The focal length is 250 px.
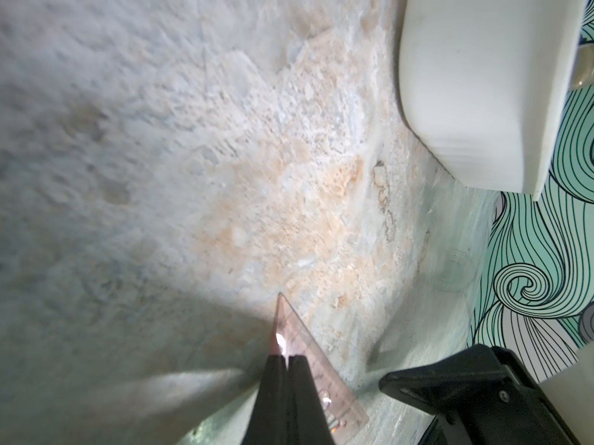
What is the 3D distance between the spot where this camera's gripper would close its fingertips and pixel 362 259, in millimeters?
71

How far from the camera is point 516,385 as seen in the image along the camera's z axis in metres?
0.171

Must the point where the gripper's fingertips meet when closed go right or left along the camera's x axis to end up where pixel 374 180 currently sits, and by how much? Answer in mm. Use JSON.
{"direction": "right", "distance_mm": 46}

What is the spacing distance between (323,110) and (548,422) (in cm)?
20.9

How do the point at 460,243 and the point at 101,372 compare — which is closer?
the point at 101,372

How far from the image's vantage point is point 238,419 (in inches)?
3.49

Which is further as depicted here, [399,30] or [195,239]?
[399,30]

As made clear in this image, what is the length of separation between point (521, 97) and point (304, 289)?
4.32 inches

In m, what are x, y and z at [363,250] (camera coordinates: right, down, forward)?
(0.037, 0.015, 0.142)

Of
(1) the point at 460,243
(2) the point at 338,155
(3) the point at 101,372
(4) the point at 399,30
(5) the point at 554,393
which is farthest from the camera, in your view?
(1) the point at 460,243

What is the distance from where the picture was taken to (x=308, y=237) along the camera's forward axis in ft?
0.340

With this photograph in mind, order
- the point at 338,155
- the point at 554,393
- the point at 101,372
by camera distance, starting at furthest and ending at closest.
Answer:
the point at 554,393, the point at 338,155, the point at 101,372

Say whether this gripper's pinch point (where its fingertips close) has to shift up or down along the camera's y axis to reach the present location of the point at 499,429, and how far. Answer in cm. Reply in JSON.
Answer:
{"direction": "down", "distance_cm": 7.6}

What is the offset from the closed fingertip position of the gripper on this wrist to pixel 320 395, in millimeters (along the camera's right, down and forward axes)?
(16, 33, 35)

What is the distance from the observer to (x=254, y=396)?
9.3cm

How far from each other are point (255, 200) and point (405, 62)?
10.7cm

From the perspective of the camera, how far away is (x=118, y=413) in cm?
5.8

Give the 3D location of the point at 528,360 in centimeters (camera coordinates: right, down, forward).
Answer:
(54.8, 30.7, 61.2)

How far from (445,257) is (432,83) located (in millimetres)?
233

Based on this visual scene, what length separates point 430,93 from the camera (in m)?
0.123

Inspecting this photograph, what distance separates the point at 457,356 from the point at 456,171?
0.448 ft

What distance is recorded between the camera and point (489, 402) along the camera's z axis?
178 mm

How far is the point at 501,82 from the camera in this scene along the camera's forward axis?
10.1 cm

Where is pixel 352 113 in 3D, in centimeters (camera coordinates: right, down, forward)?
(2.5, -4.6, 11.4)

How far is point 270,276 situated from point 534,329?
80.4cm

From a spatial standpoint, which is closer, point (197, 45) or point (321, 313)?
point (197, 45)

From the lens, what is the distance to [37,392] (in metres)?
0.046
